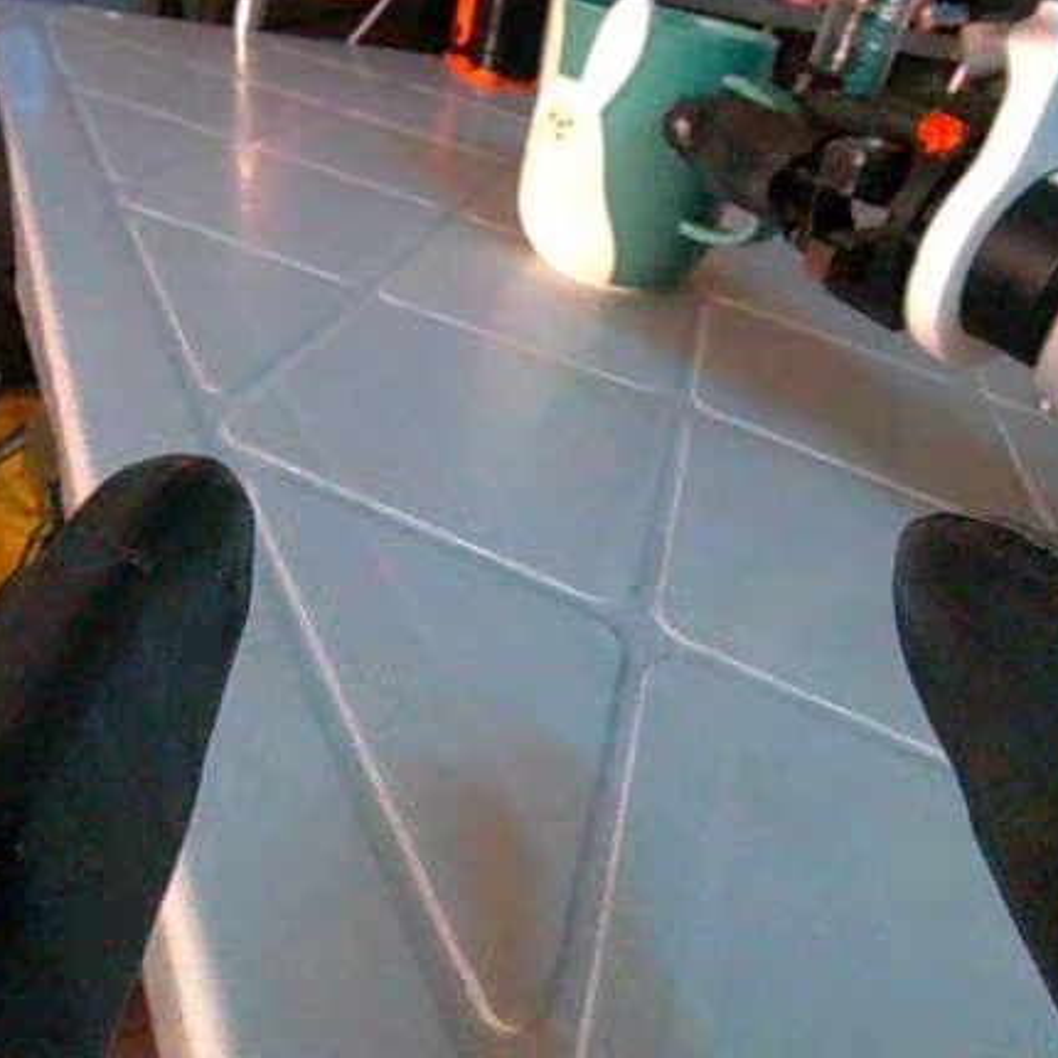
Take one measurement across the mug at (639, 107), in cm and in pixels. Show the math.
Real size: about 9.6 cm
Opposite edges: (592, 285), (666, 7)
Size in pixels = sqrt((666 - 592)^2 + (285 - 7)^2) = 288 px
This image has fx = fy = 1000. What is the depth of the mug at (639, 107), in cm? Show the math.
Distance from the camera = focal length * real size / size in pixels = 1000 * 9.6 / 288 = 33.3 cm
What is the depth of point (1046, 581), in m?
0.079
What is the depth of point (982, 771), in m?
0.085
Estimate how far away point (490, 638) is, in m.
0.188
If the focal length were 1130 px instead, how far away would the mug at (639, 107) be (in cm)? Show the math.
Distance from the camera = focal length * real size / size in pixels = 1130 * 9.6 / 288 = 37.7 cm
